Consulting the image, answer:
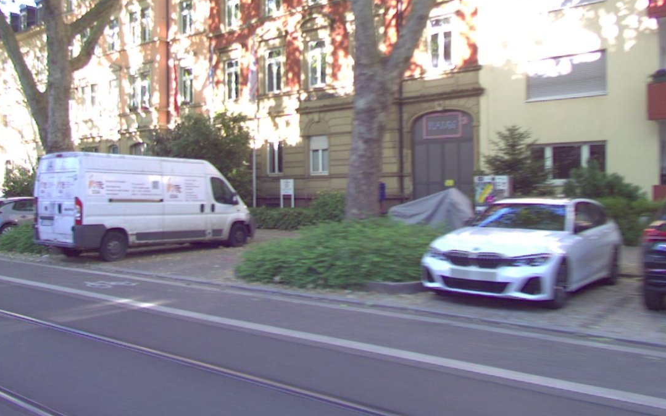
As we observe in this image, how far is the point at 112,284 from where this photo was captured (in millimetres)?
10606

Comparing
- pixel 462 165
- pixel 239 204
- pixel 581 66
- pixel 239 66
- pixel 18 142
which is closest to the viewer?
pixel 239 204

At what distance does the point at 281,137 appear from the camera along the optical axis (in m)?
26.9

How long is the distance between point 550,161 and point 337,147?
320 inches

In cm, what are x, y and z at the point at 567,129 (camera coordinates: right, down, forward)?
(730, -242, 1991)

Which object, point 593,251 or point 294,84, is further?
point 294,84

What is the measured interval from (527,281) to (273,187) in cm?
1988

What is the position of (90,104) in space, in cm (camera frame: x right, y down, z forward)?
(-1436, -595, 3515)

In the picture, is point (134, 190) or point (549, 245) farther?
point (134, 190)

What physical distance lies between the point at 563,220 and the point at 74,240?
9.78 m

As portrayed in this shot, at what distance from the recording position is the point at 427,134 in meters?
23.1

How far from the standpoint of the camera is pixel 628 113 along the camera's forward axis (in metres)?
18.9

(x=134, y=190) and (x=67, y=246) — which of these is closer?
(x=67, y=246)

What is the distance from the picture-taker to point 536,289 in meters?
7.97

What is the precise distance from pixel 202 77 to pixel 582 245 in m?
24.5

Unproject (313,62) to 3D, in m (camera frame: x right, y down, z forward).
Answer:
(-0.88, -6.17, 26.58)

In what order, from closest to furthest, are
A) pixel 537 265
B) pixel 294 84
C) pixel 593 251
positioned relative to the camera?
1. pixel 537 265
2. pixel 593 251
3. pixel 294 84

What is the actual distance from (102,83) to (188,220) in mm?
22404

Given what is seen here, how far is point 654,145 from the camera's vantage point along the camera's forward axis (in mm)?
18531

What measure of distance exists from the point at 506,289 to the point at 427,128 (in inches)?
610

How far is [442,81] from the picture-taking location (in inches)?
879

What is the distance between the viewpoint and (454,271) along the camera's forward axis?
8.45 meters

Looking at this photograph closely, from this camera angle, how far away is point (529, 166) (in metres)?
18.2
